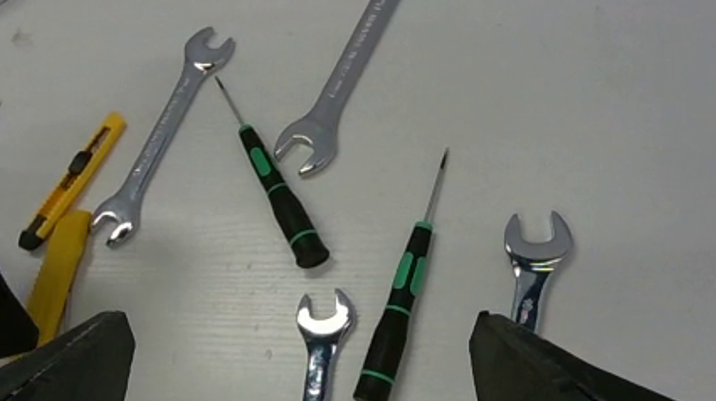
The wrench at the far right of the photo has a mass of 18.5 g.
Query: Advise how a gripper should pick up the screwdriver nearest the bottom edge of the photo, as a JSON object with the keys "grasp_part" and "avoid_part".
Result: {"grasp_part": "handle", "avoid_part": "pointed tip"}
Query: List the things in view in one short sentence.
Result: There are four silver wrenches, two black and green screwdrivers, a yellow and black utility knife, another yellow object and dark gripper fingers on a pale surface.
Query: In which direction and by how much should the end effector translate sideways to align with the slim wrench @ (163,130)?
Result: Left by 83mm.
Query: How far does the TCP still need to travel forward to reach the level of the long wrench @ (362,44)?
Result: About 267mm.
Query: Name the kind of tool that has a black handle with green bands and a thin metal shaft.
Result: It is a small precision screwdriver.
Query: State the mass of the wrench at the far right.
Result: The wrench at the far right has a mass of 18.5 g.
